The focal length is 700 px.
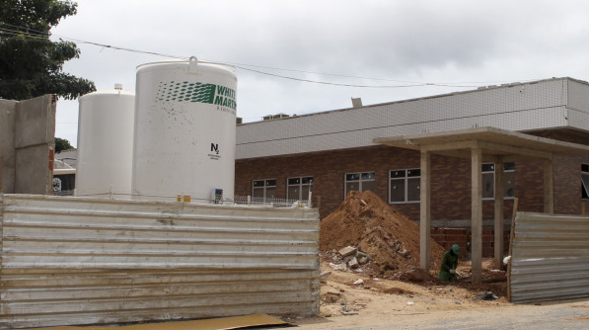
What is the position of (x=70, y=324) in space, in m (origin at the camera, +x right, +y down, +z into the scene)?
(-3.26, 2.32, 10.37)

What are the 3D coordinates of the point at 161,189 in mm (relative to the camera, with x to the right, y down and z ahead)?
(-2617, 476, 13929)

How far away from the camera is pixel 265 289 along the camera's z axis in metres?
12.2

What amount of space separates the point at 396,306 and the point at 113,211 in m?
6.99

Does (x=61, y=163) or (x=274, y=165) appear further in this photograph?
(x=274, y=165)

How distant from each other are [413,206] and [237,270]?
17870 mm

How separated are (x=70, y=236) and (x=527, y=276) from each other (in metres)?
10.2

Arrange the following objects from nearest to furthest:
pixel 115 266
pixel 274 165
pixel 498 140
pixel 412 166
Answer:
pixel 115 266
pixel 498 140
pixel 412 166
pixel 274 165

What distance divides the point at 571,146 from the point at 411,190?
29.8 feet

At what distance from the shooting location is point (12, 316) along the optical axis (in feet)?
32.5

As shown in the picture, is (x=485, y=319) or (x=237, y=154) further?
(x=237, y=154)

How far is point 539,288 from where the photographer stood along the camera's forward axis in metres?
16.0

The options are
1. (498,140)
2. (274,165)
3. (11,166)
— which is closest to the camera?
(11,166)

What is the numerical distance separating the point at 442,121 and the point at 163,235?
17.5 meters

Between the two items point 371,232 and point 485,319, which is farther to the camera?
point 371,232

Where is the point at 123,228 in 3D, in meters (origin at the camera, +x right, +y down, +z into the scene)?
(-2.60, 0.97, 10.80)

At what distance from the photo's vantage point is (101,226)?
10.6 metres

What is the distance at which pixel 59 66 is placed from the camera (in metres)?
31.8

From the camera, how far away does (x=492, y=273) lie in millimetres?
20608

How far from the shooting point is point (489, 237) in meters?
24.8

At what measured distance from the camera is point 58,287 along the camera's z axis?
10.3m

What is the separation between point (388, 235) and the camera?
22.0m

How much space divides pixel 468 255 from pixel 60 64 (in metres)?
19.6
